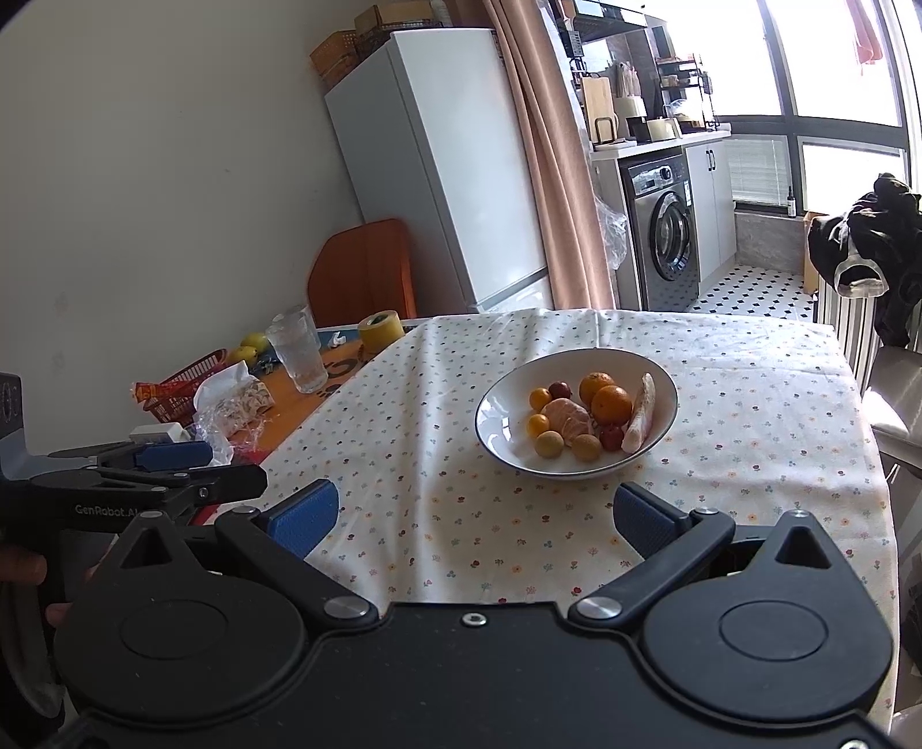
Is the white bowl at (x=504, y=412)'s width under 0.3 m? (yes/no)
Yes.
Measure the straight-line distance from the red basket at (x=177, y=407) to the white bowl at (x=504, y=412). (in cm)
71.0 cm.
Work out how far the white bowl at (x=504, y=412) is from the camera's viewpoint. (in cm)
47.3 cm.
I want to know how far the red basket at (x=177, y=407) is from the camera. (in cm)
74.6 cm.
